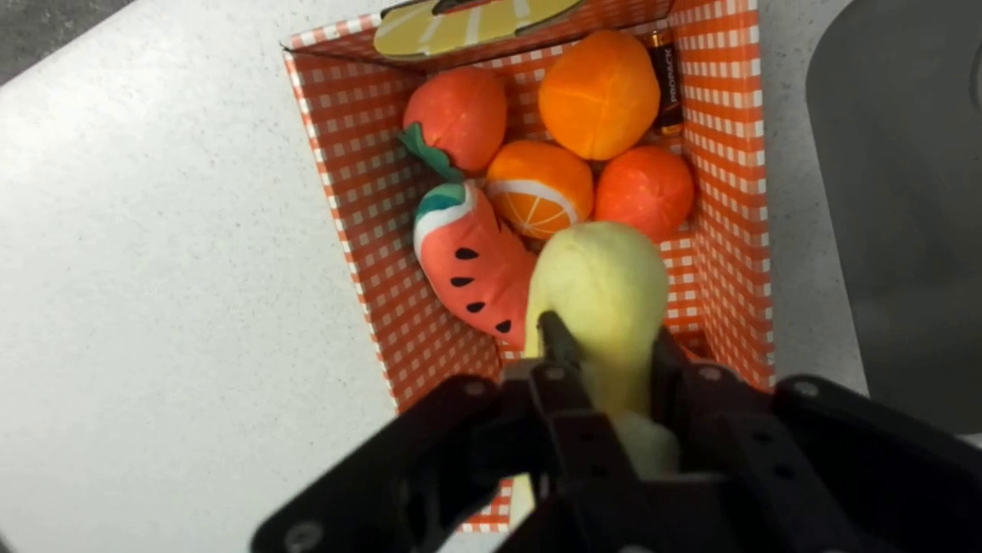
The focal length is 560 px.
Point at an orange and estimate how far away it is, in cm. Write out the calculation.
Position in the image: (540, 179)
Opposite edges: (539, 142), (539, 238)
Size in pixels = 238 − 142 = 96 px
True size ≈ 4.9 cm
Depth = focal length × true size / size in pixels = 560 × 4.9 / 96 = 28.6 cm
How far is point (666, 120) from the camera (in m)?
0.285
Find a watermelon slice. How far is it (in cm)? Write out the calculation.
Position in the image: (476, 258)
Opposite edges: (440, 298), (516, 236)
Size in pixels = √((516 − 440)² + (298 − 236)²) = 98 px
True size ≈ 5.2 cm
Depth = focal length × true size / size in pixels = 560 × 5.2 / 98 = 29.7 cm
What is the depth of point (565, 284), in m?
0.159
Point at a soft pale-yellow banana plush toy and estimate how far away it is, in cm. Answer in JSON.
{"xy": [601, 275], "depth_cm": 15.3}
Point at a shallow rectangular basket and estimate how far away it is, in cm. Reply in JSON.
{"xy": [353, 85], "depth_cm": 26.3}
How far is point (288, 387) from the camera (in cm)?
45.3
